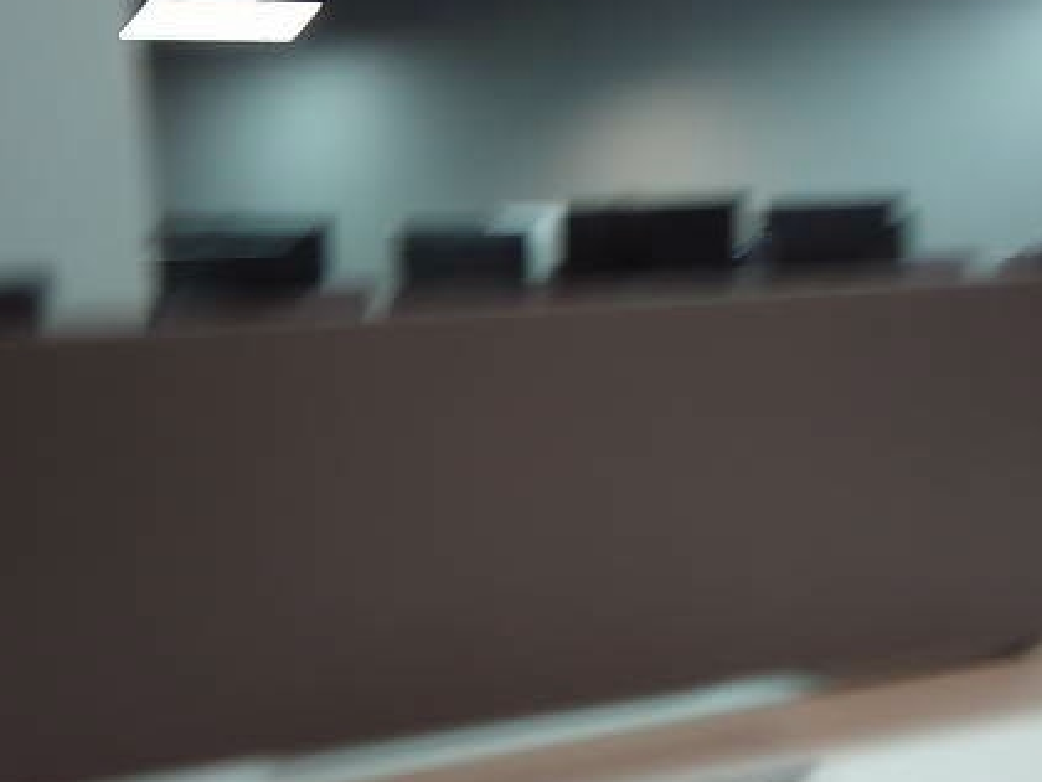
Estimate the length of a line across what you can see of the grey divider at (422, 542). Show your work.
Actual size ≈ 31.5 cm
Endpoints: (408, 321), (434, 725)
Size in the image = √((434 − 408)² + (725 − 321)²) = 405 px
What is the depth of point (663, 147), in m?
4.720
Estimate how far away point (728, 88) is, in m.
4.651
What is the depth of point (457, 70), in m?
4.673
